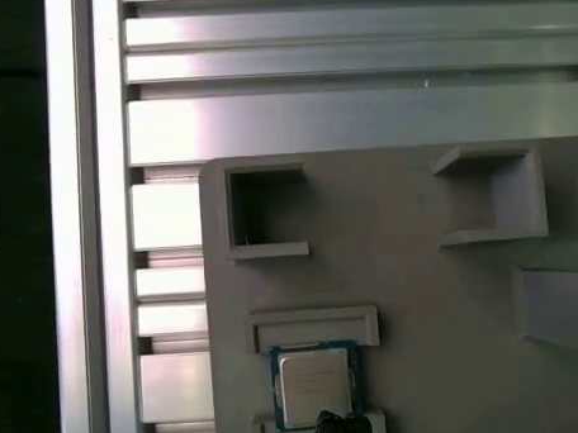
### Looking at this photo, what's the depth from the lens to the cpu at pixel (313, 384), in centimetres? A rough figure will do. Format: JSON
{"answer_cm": 21}

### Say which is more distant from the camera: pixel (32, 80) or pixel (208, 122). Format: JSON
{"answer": "pixel (32, 80)"}

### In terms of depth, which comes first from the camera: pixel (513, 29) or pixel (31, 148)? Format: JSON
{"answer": "pixel (513, 29)"}

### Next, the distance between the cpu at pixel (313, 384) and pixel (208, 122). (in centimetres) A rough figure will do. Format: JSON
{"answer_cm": 13}

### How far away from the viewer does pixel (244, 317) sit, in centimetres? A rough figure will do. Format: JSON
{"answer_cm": 23}

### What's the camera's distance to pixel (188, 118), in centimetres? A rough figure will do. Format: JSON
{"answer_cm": 24}

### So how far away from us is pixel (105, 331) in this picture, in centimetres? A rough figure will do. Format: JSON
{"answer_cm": 24}

